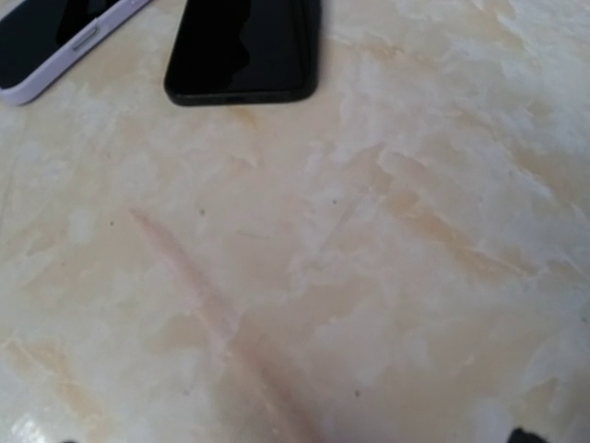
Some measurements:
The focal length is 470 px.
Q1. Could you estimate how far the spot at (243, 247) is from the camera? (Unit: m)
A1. Estimated at 0.176 m.

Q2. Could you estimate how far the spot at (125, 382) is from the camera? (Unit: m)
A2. Estimated at 0.158 m.

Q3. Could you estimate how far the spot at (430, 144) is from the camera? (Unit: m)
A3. Estimated at 0.187 m.

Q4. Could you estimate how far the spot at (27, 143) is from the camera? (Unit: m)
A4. Estimated at 0.214 m.

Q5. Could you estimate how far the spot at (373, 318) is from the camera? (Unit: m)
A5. Estimated at 0.159 m.

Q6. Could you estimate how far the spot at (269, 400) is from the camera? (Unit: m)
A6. Estimated at 0.150 m.

